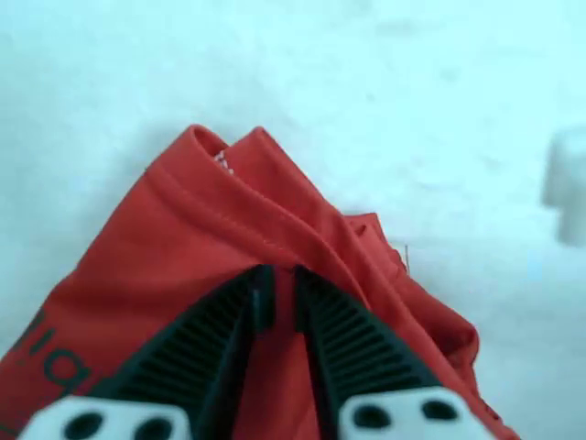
**Question:** Can you tell me whether the spot at (560, 396) or the spot at (112, 403) is closer to the camera?
Options: the spot at (112, 403) | the spot at (560, 396)
**Answer:** the spot at (112, 403)

**Question:** Can you tell me whether the spot at (142, 357) or the spot at (516, 203) is closer to the camera?
Options: the spot at (142, 357) | the spot at (516, 203)
**Answer:** the spot at (142, 357)

**Question:** Can you tell me whether the spot at (543, 174) or the spot at (87, 420) is closer to the camera?
Options: the spot at (87, 420) | the spot at (543, 174)
**Answer:** the spot at (87, 420)

**Question:** Depth reading at the spot at (341, 329)?
Options: 1.1 cm | 2.3 cm | 4.8 cm | 9.8 cm
**Answer:** 9.8 cm

